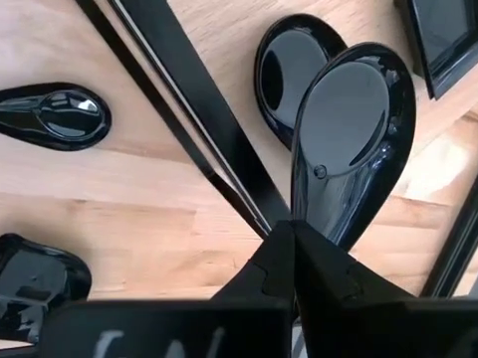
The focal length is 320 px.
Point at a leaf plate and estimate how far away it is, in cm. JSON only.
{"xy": [38, 111], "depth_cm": 23.1}
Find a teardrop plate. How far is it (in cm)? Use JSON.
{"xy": [351, 134], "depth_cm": 11.4}
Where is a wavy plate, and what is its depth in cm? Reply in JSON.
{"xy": [24, 291], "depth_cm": 26.2}
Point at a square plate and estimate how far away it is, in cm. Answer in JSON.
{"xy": [453, 35], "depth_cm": 16.6}
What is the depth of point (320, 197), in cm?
11.2
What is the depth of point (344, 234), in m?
0.12
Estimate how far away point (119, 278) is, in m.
0.32
